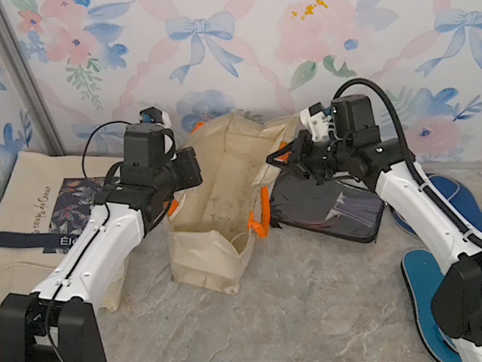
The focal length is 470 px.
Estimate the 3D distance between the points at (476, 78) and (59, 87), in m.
0.95
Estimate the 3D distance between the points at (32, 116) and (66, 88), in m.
0.11
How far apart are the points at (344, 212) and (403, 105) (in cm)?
29.6
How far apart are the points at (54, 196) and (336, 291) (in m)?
0.64
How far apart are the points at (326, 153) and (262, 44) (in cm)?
34.3
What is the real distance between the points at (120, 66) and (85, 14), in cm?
12.8
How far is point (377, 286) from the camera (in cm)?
101.0
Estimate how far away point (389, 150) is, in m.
0.72
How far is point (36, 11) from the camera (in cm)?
94.3
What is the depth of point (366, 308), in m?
0.98
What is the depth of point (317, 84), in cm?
108.0
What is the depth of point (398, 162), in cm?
70.2
